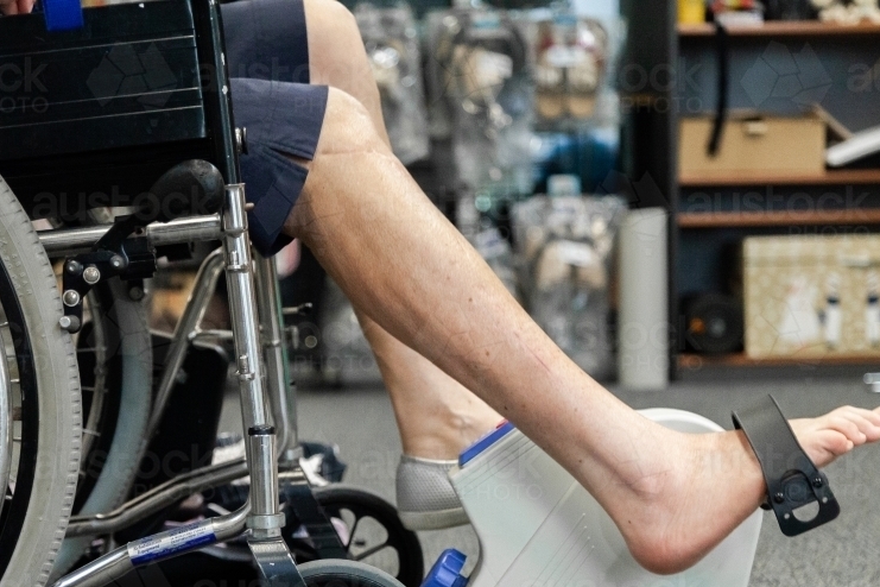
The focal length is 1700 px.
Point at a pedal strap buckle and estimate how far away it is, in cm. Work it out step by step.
Pixel: (786, 469)
Edges: (753, 406), (816, 526)
Apparent size = sqrt((816 - 753)**2 + (526 - 406)**2) = 136 px
Physical size ~ 10.2 cm
Distance from the camera = focal length * physical size / apparent size = 1700 * 10.2 / 136 = 127.5 cm
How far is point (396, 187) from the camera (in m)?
1.28
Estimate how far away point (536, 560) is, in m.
1.36
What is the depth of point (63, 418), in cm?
118.4
